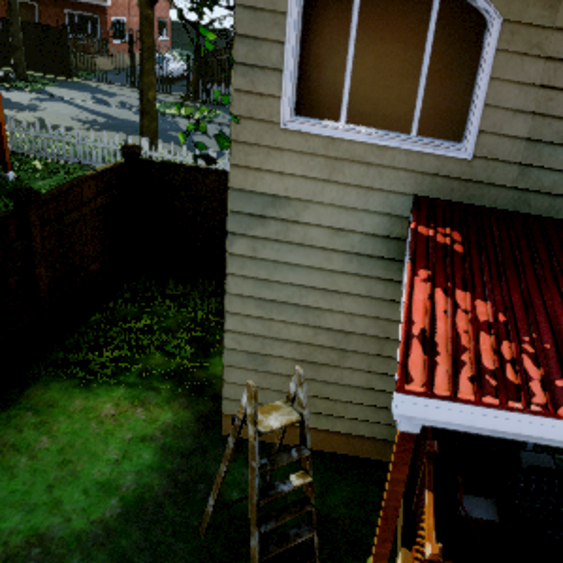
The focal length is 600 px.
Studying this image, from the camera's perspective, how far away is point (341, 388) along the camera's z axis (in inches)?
296

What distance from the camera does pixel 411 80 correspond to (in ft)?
29.0

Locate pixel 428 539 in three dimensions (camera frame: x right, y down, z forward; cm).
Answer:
(131, 228, 497)

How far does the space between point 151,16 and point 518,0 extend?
16.7 meters

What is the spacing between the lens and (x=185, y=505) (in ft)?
22.9

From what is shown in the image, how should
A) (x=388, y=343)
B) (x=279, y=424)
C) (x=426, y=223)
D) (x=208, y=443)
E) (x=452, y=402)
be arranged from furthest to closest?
(x=208, y=443)
(x=388, y=343)
(x=426, y=223)
(x=279, y=424)
(x=452, y=402)

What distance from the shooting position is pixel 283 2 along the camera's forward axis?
19.9ft

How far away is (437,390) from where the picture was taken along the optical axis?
3699mm

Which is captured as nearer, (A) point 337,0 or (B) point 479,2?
(B) point 479,2

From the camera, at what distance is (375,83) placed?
899cm

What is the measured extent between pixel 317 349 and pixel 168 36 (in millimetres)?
45703

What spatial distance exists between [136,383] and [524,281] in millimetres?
6152

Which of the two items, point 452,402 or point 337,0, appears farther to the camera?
point 337,0

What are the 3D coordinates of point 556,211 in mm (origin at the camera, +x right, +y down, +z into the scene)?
(2956, -735, 6143)

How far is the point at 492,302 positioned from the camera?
4658 millimetres

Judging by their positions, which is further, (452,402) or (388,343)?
(388,343)

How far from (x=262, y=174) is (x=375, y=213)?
1.28 meters

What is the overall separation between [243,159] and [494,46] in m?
2.75

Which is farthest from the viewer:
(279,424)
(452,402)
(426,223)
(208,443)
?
(208,443)

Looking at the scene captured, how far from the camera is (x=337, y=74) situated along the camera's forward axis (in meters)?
9.06

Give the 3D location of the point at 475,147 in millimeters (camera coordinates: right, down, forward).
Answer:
(2027, -1352, 6109)

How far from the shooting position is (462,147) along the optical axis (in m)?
6.12

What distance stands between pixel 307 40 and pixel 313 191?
11.0 ft
